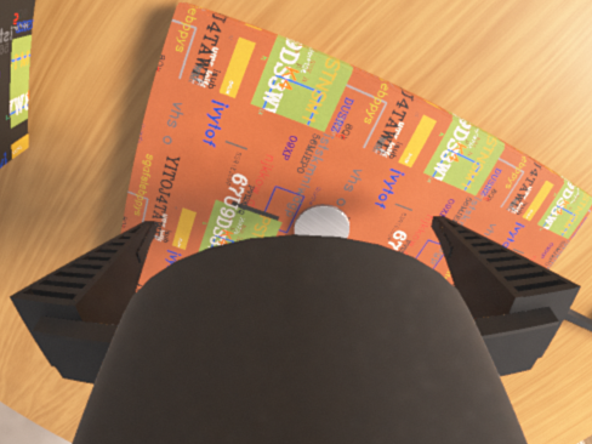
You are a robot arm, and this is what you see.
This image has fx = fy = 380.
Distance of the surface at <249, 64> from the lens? 10.9cm
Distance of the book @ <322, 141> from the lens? 12.3cm
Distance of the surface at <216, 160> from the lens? 12.6cm
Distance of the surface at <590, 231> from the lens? 15.9cm
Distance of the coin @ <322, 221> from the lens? 13.7cm
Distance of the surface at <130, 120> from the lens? 12.7cm
